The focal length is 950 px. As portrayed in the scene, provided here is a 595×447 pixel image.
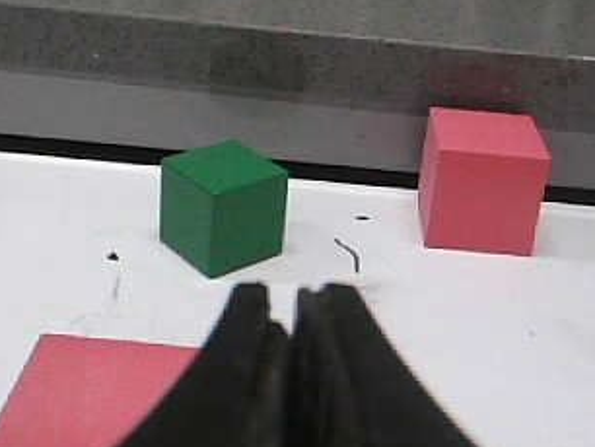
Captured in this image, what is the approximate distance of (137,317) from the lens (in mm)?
452

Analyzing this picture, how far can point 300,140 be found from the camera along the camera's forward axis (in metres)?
0.58

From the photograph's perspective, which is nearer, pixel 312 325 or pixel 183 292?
pixel 312 325

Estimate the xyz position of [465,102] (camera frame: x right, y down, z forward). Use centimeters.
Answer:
(10.0, -7.2, 56.4)

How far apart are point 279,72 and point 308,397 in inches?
18.24

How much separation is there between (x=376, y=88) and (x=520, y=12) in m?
0.13

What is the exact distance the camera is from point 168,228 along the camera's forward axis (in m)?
0.50

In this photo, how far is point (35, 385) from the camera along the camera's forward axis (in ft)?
1.03

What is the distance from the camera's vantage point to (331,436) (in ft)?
0.31

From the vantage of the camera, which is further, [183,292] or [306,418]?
[183,292]

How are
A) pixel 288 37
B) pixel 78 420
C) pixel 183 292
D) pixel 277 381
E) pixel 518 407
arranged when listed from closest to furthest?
pixel 277 381 → pixel 78 420 → pixel 518 407 → pixel 183 292 → pixel 288 37

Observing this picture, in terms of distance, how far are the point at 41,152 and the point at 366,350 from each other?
52.5 cm

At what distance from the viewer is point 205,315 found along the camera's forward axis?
1.503 feet

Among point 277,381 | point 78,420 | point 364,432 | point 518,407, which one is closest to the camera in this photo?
point 364,432

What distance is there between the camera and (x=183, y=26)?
0.55m

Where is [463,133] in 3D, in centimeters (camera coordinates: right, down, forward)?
(9.2, -5.0, 52.4)

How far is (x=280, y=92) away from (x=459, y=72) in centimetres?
10.7

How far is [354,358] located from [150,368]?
232 mm

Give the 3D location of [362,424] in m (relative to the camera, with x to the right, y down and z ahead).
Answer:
(0.006, 0.018, 0.087)

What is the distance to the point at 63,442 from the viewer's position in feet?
0.96

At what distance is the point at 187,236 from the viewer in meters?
0.49

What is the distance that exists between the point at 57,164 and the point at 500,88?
0.27 meters

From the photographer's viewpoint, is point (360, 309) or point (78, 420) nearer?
point (360, 309)
